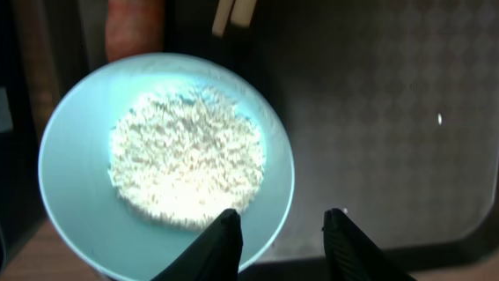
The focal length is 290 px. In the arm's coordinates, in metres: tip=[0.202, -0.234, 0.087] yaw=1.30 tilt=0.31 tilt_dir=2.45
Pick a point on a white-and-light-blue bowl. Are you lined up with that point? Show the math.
White-and-light-blue bowl: at (71, 154)
Where the gripper would land: (259, 152)
Error right in the picture ≈ -0.097 m
Error up in the picture ≈ 0.008 m
Picture right, in the arm's axes = (cos(yaw), sin(yaw)) = (cos(1.30), sin(1.30)) = (0.267, 0.964)
Picture up, in the arm's axes = (-sin(yaw), cos(yaw)) = (-0.964, 0.267)
Move = error right × picture right + error up × picture up = -0.097 × (0.267, 0.964) + 0.008 × (-0.964, 0.267) = (-0.034, -0.091) m
Target = tip + move = (0.202, -0.234) + (-0.034, -0.091) = (0.168, -0.325) m
Distance to move = √((-0.034)² + (-0.091)²) = 0.097 m
Lined up (within 0.02 m)? 0.097 ≥ 0.02, so no
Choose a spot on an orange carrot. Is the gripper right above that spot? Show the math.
Orange carrot: at (132, 8)
Where the gripper would land: (259, 152)
Error right in the picture ≈ -0.064 m
Error up in the picture ≈ 0.081 m
Picture right, in the arm's axes = (cos(yaw), sin(yaw)) = (cos(1.30), sin(1.30)) = (0.267, 0.964)
Picture up, in the arm's axes = (-sin(yaw), cos(yaw)) = (-0.964, 0.267)
Move = error right × picture right + error up × picture up = -0.064 × (0.267, 0.964) + 0.081 × (-0.964, 0.267) = (-0.095, -0.040) m
Target = tip + move = (0.202, -0.234) + (-0.095, -0.040) = (0.107, -0.274) m
Distance to move = √((-0.095)² + (-0.040)²) = 0.103 m
Lined up (within 0.02 m)? 0.103 ≥ 0.02, so no
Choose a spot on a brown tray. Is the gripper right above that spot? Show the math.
Brown tray: at (409, 96)
Where the gripper would land: (259, 152)
Error right in the picture ≈ 0.100 m
Error up in the picture ≈ 0.035 m
Picture right, in the arm's axes = (cos(yaw), sin(yaw)) = (cos(1.30), sin(1.30)) = (0.267, 0.964)
Picture up, in the arm's axes = (-sin(yaw), cos(yaw)) = (-0.964, 0.267)
Move = error right × picture right + error up × picture up = 0.100 × (0.267, 0.964) + 0.035 × (-0.964, 0.267) = (-0.007, 0.106) m
Target = tip + move = (0.202, -0.234) + (-0.007, 0.106) = (0.195, -0.128) m
Distance to move = √((-0.007)² + 0.106²) = 0.106 m
Lined up (within 0.02 m)? 0.106 ≥ 0.02, so no
